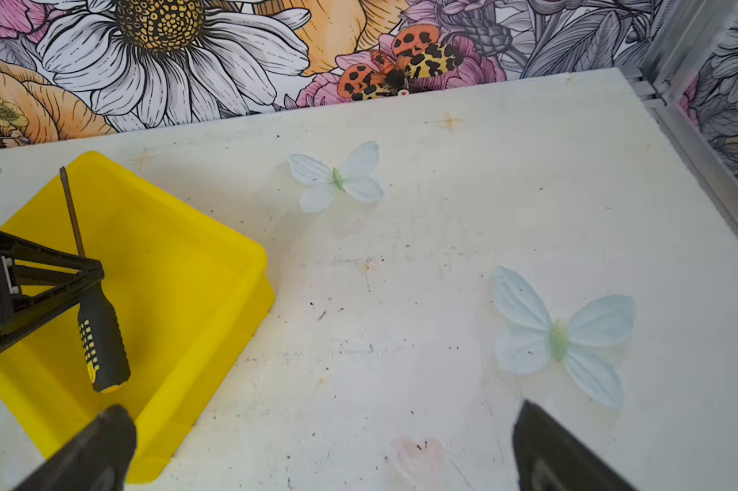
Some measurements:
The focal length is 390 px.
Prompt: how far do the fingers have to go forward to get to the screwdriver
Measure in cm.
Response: 15.9 centimetres

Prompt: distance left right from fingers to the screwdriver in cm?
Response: left: 16.4 centimetres

